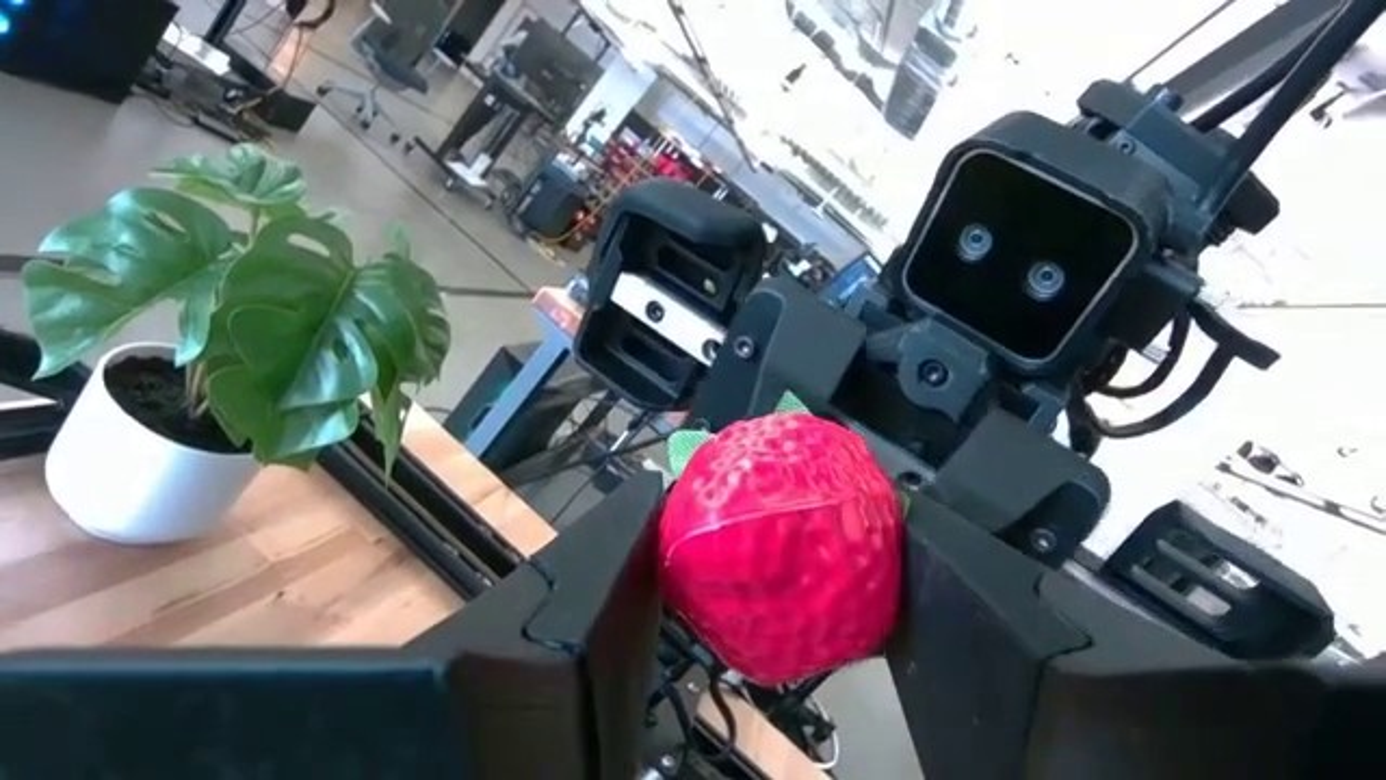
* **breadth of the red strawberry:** 1.2 in.
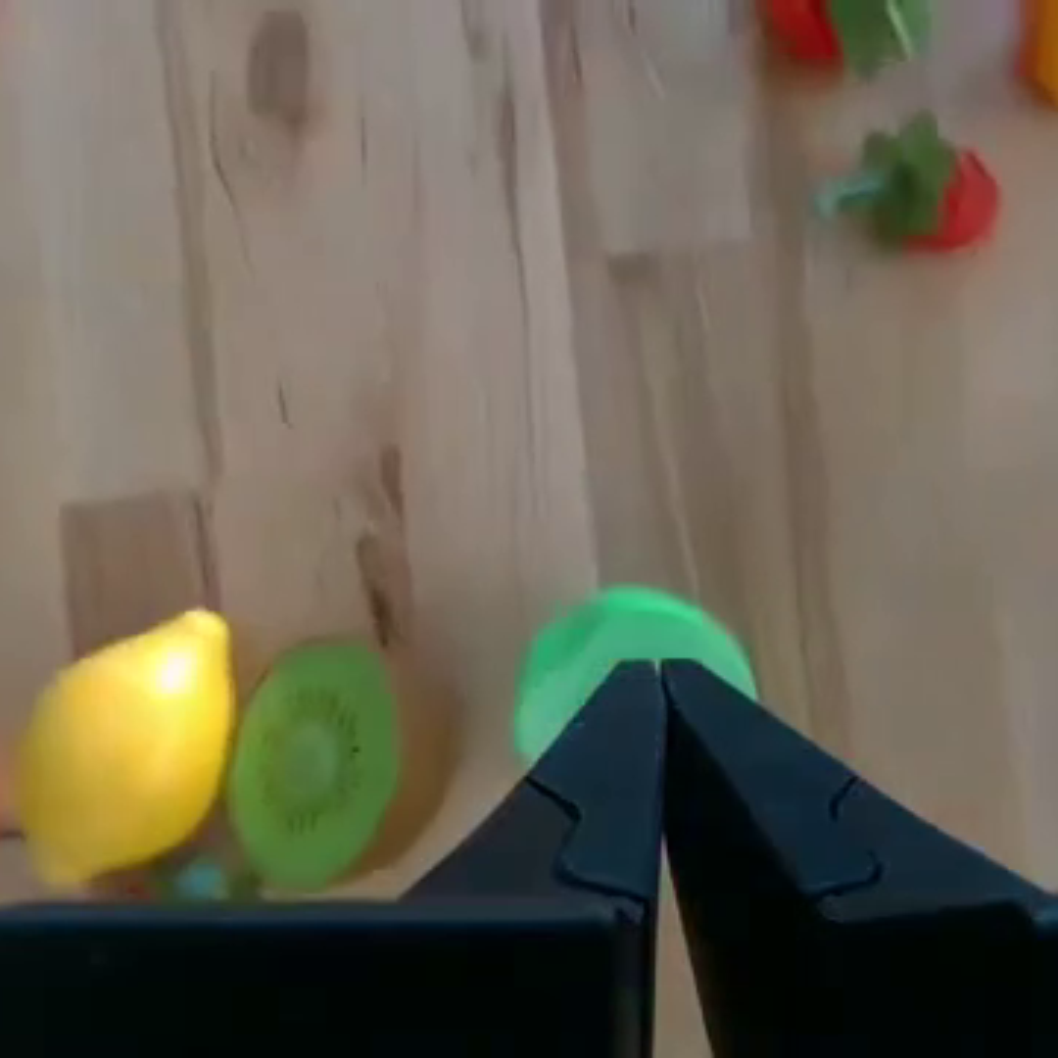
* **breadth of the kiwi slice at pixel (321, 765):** 1.7 in.
